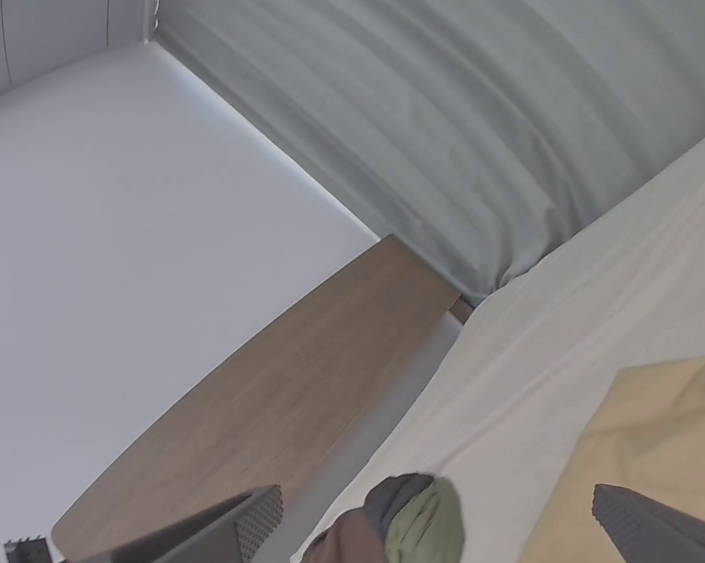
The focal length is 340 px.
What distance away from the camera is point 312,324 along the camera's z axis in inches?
42.53

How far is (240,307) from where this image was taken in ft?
3.60

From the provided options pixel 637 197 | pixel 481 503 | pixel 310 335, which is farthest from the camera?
pixel 310 335

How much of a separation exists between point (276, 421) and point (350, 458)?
0.771ft

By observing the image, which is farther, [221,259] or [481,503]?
[221,259]

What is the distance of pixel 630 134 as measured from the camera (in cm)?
66.8

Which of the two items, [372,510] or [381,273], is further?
[381,273]

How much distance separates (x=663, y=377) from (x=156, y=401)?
42.43 inches

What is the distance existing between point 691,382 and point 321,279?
1151mm

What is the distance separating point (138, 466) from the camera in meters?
0.72

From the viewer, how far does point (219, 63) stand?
1500 mm

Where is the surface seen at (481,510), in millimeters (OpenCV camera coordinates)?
(133, 254, 300)

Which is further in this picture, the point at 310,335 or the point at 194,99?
the point at 194,99

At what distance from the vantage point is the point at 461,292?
129.3 cm

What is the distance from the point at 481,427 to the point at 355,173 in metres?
1.14

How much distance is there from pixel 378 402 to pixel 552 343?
2.127 ft

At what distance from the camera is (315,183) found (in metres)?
1.51

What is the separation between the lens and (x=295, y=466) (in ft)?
2.68

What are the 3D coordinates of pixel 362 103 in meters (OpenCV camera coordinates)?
(0.015, -0.658, 1.191)

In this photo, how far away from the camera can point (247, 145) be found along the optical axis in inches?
59.74

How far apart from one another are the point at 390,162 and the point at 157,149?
3.288ft

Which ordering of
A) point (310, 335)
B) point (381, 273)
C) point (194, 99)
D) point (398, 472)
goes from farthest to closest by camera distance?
1. point (194, 99)
2. point (381, 273)
3. point (310, 335)
4. point (398, 472)

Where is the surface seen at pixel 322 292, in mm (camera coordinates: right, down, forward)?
(-103, 35, 1158)
